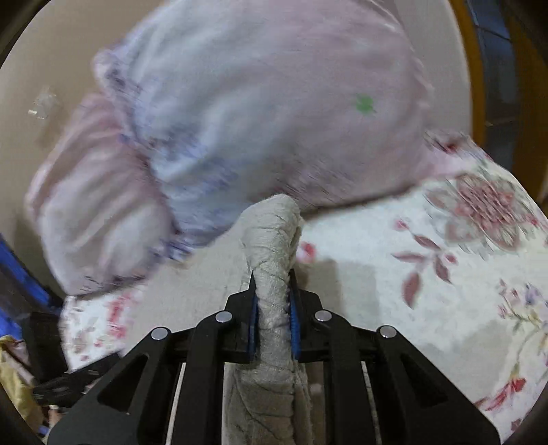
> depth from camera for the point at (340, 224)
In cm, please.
Around 25.5 centimetres
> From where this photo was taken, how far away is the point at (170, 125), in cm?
Around 22.2 centimetres
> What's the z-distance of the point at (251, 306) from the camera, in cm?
Around 9.0 centimetres
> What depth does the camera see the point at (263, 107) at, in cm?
Around 19.1 centimetres
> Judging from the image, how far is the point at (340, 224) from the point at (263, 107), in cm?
Around 16.4 centimetres
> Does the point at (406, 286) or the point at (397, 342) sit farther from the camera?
The point at (406, 286)
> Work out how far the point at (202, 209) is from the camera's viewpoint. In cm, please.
Around 27.3 centimetres
